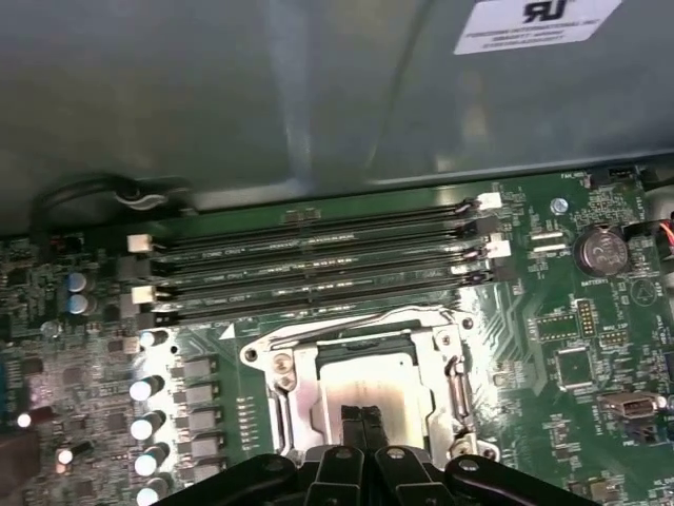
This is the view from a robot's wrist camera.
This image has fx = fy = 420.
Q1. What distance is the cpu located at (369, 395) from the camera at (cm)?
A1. 17.0 cm

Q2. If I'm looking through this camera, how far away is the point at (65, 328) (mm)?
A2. 174 mm

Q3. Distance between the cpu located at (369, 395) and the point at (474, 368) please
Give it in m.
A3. 0.049 m

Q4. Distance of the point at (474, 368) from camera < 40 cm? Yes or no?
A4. Yes

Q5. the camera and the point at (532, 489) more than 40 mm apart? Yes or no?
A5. Yes

